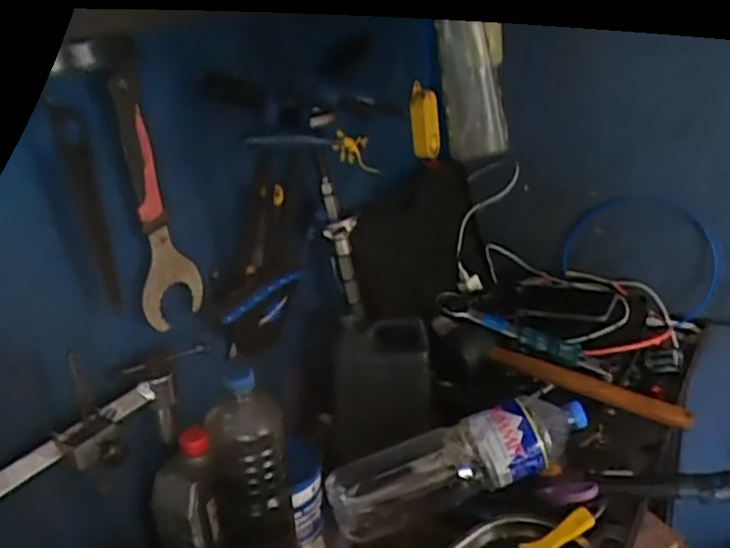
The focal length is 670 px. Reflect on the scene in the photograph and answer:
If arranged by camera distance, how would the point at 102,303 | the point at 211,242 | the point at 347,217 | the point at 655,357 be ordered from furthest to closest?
the point at 655,357, the point at 347,217, the point at 211,242, the point at 102,303

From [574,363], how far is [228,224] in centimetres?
49.3

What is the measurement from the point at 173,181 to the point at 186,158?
0.094ft

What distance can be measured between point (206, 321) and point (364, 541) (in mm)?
309

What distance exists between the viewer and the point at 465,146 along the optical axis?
0.698m

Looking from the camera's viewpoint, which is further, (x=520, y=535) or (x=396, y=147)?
(x=396, y=147)

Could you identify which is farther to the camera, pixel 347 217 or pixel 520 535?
pixel 347 217

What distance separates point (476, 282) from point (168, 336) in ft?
1.917

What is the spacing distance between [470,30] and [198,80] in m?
0.267

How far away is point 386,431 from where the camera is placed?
917mm

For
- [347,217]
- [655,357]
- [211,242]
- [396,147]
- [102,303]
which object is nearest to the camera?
[102,303]

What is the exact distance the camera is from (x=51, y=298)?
0.600m

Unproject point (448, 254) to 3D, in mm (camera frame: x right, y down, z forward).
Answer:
(135, -31, 1090)

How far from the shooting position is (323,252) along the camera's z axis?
2.775 ft

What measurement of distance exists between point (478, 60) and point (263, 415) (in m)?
0.401

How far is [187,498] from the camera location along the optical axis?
2.204 feet

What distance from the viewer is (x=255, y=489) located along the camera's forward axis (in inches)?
25.28

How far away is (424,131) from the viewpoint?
3.568ft

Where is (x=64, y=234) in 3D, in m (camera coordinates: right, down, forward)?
(-0.260, -0.034, 0.584)

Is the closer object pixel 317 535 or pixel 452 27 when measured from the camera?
pixel 452 27

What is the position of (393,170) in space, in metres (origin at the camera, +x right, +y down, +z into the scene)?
(0.044, -0.161, 1.043)

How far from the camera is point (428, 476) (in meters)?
0.759

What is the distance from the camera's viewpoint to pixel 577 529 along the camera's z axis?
0.709 meters
